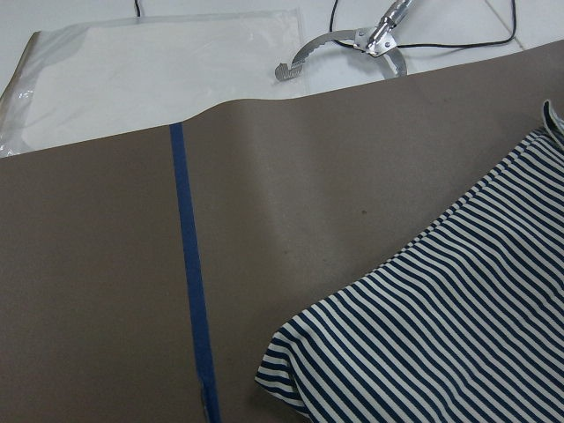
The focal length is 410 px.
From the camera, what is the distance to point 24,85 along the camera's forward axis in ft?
1.64

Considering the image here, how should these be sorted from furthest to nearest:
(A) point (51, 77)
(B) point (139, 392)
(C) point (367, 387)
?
(A) point (51, 77) > (B) point (139, 392) > (C) point (367, 387)

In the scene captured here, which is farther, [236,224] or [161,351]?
[236,224]

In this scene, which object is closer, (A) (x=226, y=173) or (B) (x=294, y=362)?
(B) (x=294, y=362)

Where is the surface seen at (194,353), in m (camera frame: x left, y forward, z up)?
(0.052, 0.242, -0.083)

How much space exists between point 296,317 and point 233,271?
59mm

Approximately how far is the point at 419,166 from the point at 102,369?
0.812ft

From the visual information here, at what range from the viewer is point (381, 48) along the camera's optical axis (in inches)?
19.08

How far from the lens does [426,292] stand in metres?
0.24

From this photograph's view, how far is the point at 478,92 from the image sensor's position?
13.02 inches

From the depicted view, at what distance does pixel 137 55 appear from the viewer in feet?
1.69

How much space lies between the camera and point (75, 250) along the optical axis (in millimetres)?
279

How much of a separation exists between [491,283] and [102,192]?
0.27 meters

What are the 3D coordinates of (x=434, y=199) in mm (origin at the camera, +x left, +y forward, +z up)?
(-106, 286, 10)

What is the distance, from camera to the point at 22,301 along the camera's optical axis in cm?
26.3

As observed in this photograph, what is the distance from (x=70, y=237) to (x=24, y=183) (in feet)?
0.22

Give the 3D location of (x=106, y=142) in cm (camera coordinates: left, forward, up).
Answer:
(13.9, 32.4, 5.7)

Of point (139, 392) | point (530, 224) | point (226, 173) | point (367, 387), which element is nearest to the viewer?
point (367, 387)

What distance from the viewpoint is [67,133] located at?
457 millimetres

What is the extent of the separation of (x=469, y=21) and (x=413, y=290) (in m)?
0.44

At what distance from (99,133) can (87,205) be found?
19.0cm

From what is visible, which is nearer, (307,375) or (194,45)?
(307,375)

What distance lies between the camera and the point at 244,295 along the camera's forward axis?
25.8cm
